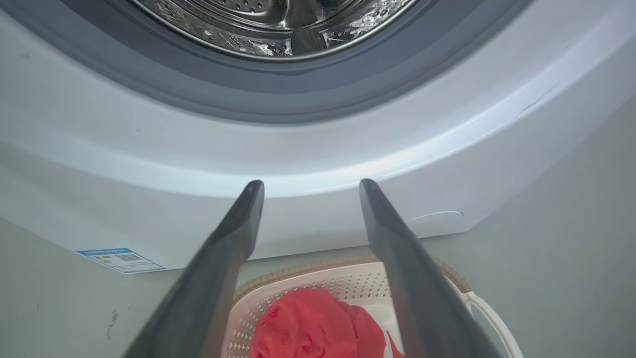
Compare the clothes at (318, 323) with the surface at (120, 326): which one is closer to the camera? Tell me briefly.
The clothes at (318, 323) is in front.
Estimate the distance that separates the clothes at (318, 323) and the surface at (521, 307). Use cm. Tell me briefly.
It comes to 37.2 cm.
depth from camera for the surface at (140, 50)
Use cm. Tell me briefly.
Close to 15.7 cm.
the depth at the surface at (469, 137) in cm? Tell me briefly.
23.0 cm.
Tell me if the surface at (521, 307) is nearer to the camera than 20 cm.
No
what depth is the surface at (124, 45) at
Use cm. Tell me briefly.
14.8 cm from the camera.
